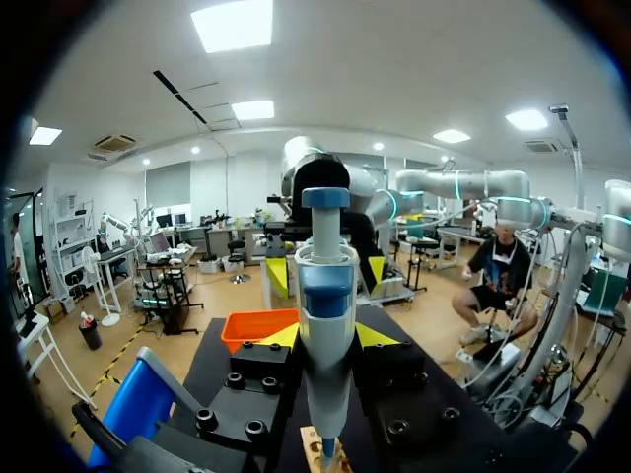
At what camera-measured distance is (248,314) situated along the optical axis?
61.5cm

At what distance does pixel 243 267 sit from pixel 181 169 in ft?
11.500

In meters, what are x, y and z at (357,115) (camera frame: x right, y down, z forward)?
(0.542, -2.211, 3.015)

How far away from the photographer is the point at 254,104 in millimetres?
2290

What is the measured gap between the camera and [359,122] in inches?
131.52

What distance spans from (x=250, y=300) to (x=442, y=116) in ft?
13.218

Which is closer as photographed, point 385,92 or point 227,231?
point 385,92

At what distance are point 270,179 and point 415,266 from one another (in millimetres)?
3902

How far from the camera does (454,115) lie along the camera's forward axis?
7.928 ft

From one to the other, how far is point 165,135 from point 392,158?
19.302 ft

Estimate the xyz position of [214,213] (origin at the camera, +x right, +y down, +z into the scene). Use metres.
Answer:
(-2.884, -0.864, 4.869)

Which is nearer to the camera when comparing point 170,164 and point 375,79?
point 375,79

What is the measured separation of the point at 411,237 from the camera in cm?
255.5

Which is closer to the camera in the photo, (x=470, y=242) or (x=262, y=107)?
(x=262, y=107)

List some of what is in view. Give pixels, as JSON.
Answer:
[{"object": "pipette", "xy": [326, 296]}]

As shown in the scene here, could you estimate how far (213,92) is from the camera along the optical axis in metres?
1.752

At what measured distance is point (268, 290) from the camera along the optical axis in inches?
72.62

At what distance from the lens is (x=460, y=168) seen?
5401 mm
